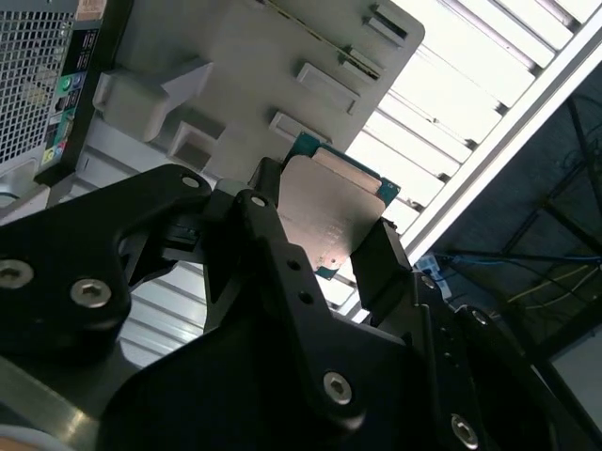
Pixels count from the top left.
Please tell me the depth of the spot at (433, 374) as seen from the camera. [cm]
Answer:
7.6 centimetres
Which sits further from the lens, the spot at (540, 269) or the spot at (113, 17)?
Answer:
the spot at (540, 269)
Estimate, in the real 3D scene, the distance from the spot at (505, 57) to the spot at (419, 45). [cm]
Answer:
7.6 centimetres
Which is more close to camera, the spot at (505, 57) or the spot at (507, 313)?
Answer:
the spot at (505, 57)
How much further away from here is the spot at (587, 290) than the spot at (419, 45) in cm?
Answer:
111.2 centimetres
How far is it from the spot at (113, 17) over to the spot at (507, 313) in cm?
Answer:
159.6 centimetres
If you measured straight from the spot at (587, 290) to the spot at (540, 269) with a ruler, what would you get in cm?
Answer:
24.2 centimetres
